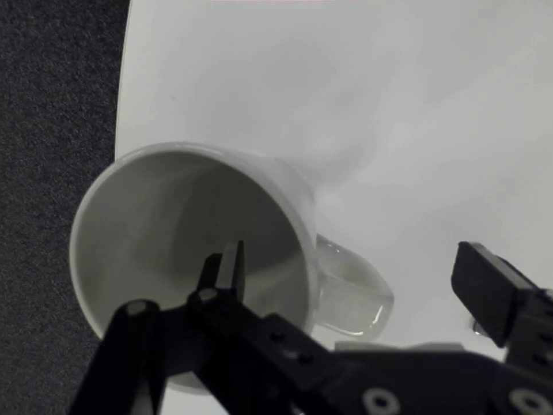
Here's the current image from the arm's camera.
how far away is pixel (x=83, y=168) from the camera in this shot Close to 43 in.
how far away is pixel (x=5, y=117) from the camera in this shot Close to 43 in.
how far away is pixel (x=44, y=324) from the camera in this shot Close to 49 in.
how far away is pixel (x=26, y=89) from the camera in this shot Close to 42 in.
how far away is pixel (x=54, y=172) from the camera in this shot Close to 43 in.
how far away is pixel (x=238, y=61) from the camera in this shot Close to 9 in.
